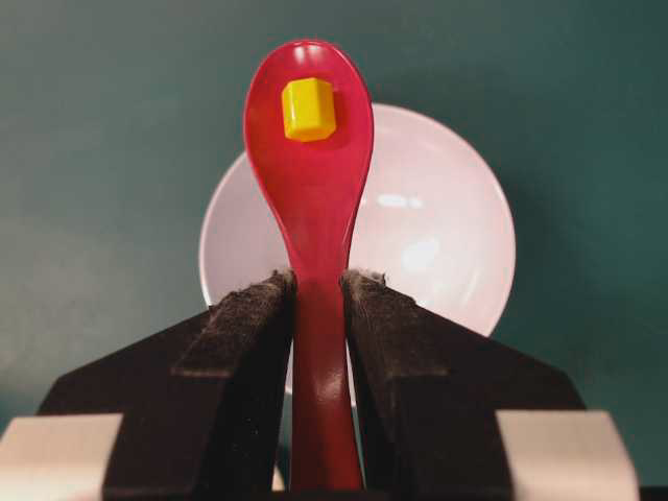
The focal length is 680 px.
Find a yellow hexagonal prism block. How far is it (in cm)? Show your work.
Location: (310, 110)
Edge pixels: (306, 79), (311, 141)
Size in pixels = √((311 - 306)² + (141 - 79)²) = 62 px
True size ≈ 1.4 cm
Distance from the camera = focal length × true size / size in pixels = 680 × 1.4 / 62 = 15.4 cm
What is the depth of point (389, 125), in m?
0.36
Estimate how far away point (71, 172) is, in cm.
43.3
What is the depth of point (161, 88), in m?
0.44
